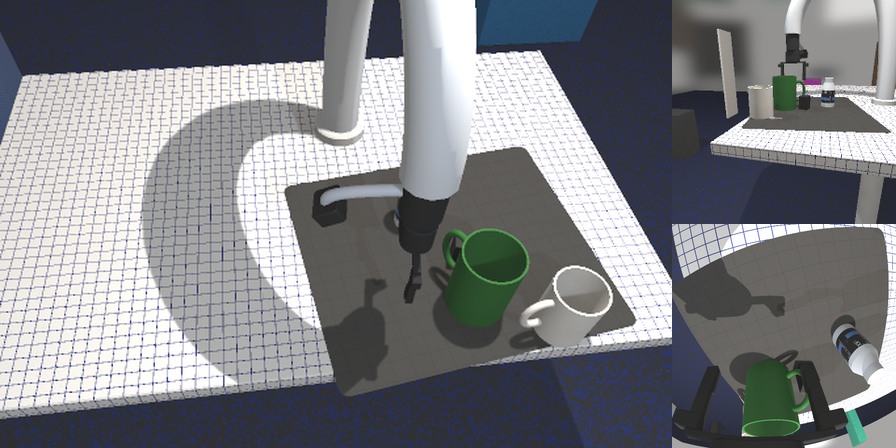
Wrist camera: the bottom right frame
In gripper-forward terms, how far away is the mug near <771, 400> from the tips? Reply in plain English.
In the pointing direction, the distance still to close between the jaws and the mug near <771, 400> is 0.5 cm.
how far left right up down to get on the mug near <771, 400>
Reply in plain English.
The in-plane displacement between the gripper axis and the mug near <771, 400> amounts to 1.1 cm to the right and 6.7 cm down.
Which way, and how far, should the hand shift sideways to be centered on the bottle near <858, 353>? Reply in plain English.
For the fingers to line up with the bottle near <858, 353>, the hand should shift 13.0 cm to the right.
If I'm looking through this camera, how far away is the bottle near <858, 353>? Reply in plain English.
The distance from the camera to the bottle near <858, 353> is 15.7 cm.
